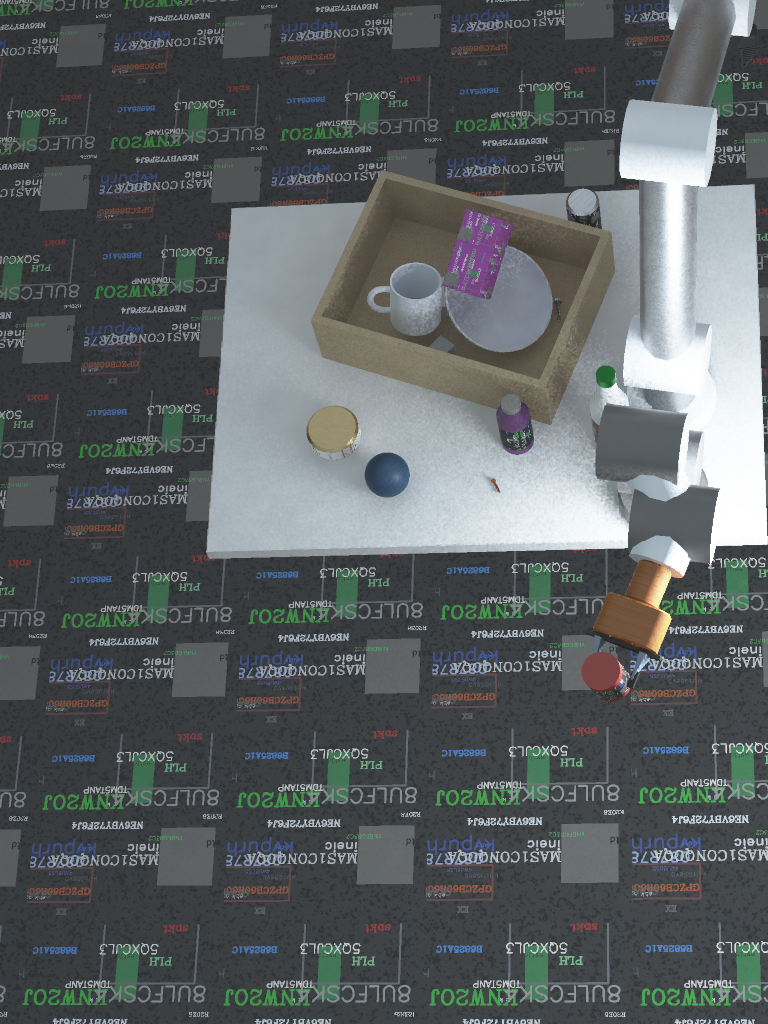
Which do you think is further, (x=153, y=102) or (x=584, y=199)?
(x=153, y=102)

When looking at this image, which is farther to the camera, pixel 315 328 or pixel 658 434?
pixel 315 328

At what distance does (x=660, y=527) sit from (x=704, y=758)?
1.248m

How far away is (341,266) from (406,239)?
0.189 metres

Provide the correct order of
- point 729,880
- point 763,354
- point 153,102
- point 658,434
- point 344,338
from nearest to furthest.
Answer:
point 658,434 → point 344,338 → point 729,880 → point 763,354 → point 153,102

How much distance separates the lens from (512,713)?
4.642 meters

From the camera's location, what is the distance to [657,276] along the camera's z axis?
356.9cm

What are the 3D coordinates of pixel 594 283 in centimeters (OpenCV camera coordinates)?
(33.5, -36.4, 389.6)

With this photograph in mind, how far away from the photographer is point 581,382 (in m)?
3.925

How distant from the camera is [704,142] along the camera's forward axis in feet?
10.980

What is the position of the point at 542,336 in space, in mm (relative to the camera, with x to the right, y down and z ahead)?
(257, -285, 3969)

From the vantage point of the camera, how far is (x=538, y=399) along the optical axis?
3.834 m

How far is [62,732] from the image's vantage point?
475.3cm

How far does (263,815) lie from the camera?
4.621m

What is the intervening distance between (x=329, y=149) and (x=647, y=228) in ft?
6.130

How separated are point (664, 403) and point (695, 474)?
197mm

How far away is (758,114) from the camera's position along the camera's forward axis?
5.157 m
